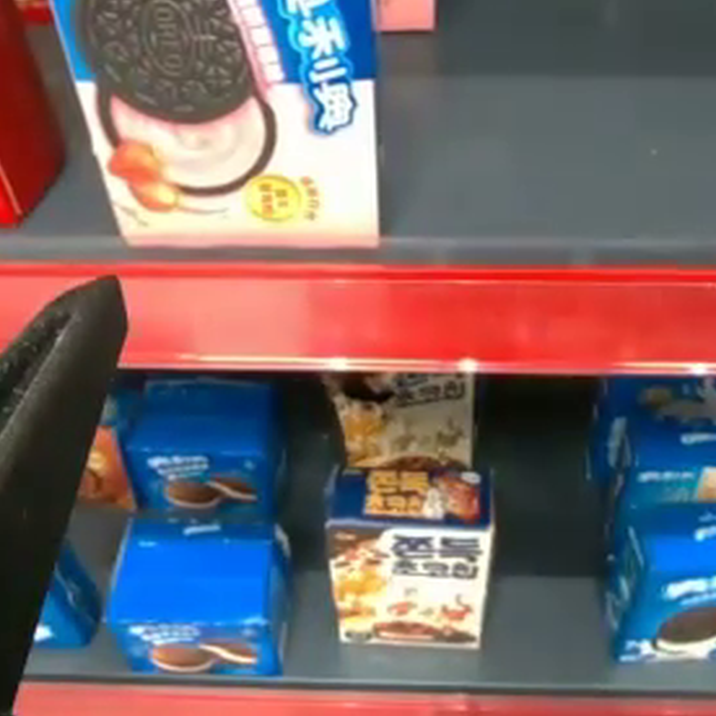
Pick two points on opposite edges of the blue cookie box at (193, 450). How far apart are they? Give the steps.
True size ≈ 11.6 cm
Edge pixels: (125, 450), (281, 450)
Size in pixels = 281 - 125 = 156 px
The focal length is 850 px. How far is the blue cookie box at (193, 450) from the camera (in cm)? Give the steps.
Depth = focal length * true size / size in pixels = 850 * 11.6 / 156 = 63.2 cm
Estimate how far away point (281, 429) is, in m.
0.694
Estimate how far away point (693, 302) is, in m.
0.242
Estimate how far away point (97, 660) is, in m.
0.601
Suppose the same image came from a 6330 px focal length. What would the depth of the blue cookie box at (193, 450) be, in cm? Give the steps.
Depth = focal length * true size / size in pixels = 6330 * 11.6 / 156 = 470.7 cm
